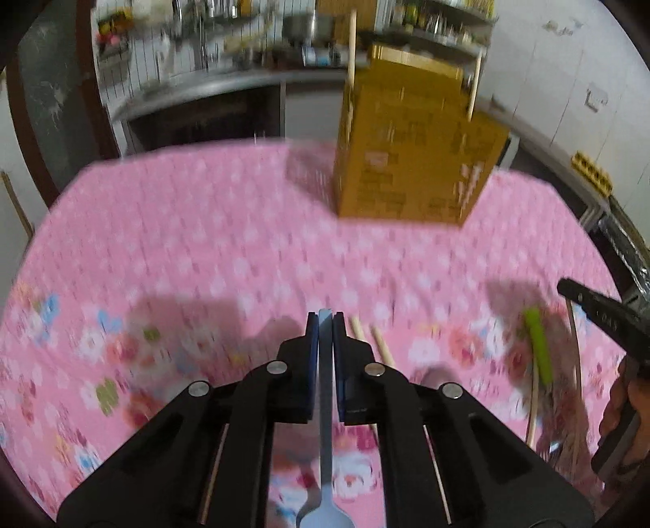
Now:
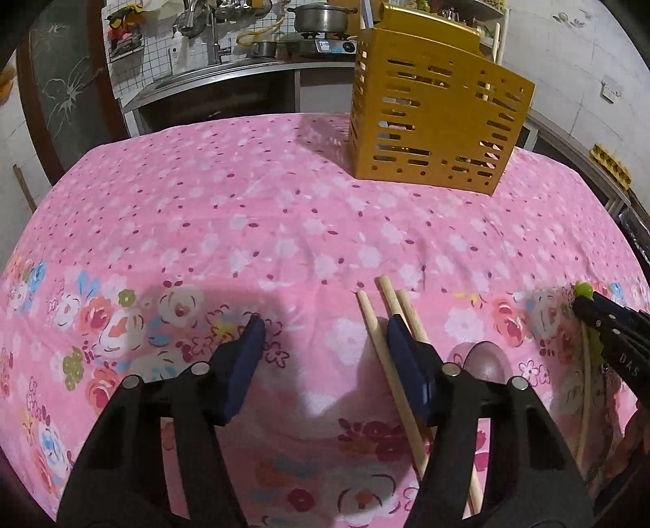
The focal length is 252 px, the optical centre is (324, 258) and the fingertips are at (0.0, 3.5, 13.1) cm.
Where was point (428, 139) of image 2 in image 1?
[405, 184]
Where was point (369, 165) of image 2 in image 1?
[351, 207]
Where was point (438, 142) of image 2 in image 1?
[413, 186]
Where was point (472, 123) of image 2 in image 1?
[446, 168]
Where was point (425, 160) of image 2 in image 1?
[401, 202]
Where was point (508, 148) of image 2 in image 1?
[479, 186]
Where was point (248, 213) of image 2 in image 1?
[248, 257]
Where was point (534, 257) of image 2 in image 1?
[494, 287]
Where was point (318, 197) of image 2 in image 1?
[307, 241]
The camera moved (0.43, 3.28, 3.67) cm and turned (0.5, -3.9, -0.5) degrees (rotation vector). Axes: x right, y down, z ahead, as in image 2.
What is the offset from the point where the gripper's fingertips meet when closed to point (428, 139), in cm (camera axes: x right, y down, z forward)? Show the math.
In image 1: (405, 184)
Lens distortion: too large to triangulate
Depth ≈ 17.6 cm
Right of the camera ≈ 8.5 cm
Down from the camera ≈ -9.8 cm
From the fingertips = (right, down, depth) − fingertips = (8.5, -9.8, 17.6) − (0.0, 3.5, 13.1) = (8.5, -13.3, 4.5) cm
Would the fingertips close on that exact spot? no
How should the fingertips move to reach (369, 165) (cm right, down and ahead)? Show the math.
In image 1: (351, 207)
Lens distortion: too large to triangulate
Depth ≈ 19.9 cm
Right of the camera ≈ 3.7 cm
Down from the camera ≈ -7.8 cm
From the fingertips = (right, down, depth) − fingertips = (3.7, -7.8, 19.9) − (0.0, 3.5, 13.1) = (3.7, -11.3, 6.8) cm
Would the fingertips close on that exact spot? no
